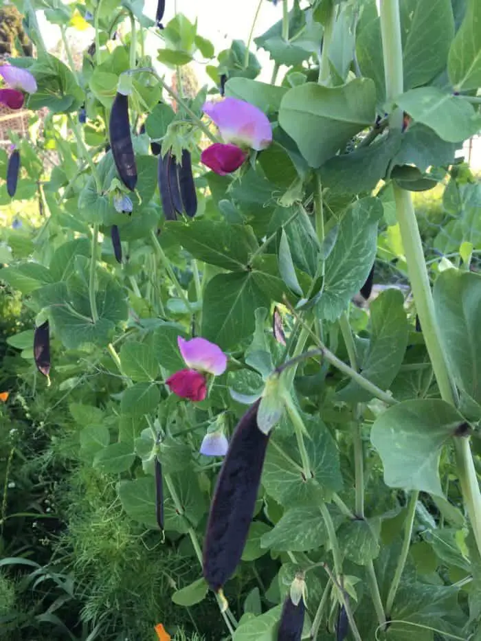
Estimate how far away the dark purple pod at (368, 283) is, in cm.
59.2
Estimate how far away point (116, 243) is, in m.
0.797
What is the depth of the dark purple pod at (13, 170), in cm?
94.0
